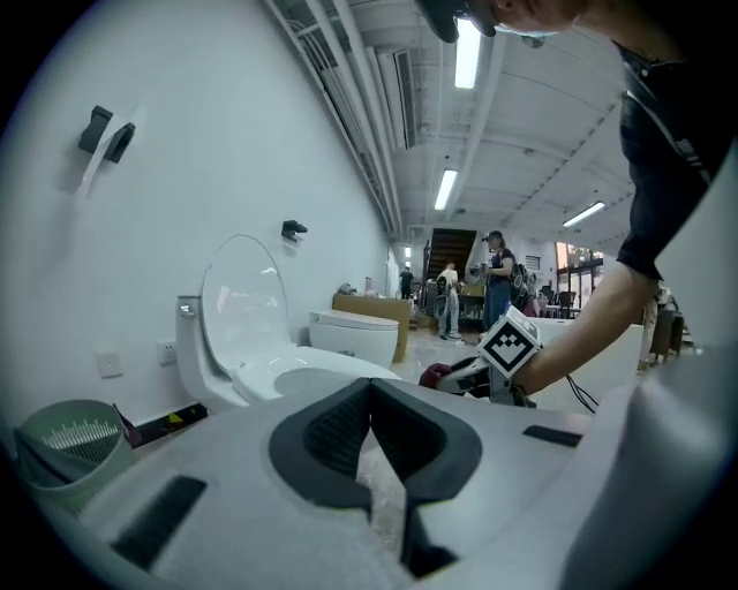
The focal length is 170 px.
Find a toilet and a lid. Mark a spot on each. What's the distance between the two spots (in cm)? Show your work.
Toilet: at (236, 353), depth: about 43.2 cm
Lid: at (331, 316), depth: about 123.9 cm
Gap across the image: about 12.3 cm
Depth gap = 123.9 - 43.2 = 80.7 cm
Straight-line distance = sqrt(gap across the image^2 + depth gap^2) = sqrt(12.3^2 + 80.7^2) = 81.6 cm
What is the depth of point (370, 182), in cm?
261.7
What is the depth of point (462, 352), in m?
2.192
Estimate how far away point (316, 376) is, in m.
0.535
